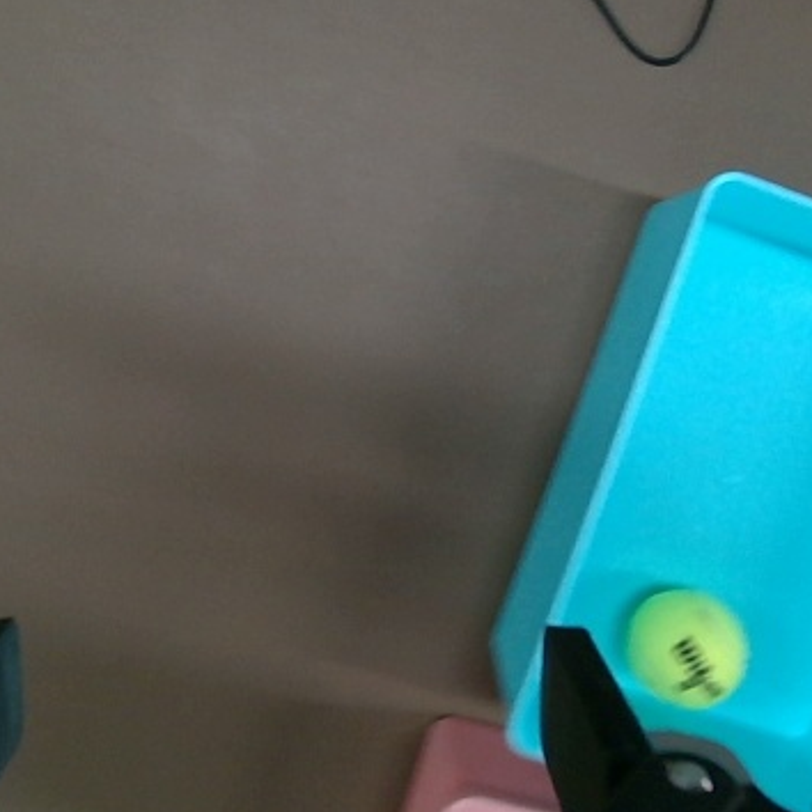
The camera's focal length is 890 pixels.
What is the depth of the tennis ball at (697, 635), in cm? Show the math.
Physical size ≈ 6.7 cm
Edge pixels: (646, 687), (726, 607)
Size in the image = sqrt((726 - 646)^2 + (687 - 607)^2) = 113 px
Depth = focal length * physical size / size in the image = 890 * 6.7 / 113 = 52.8 cm
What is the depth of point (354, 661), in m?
0.56
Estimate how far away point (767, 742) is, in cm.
56.2
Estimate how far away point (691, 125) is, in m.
0.54
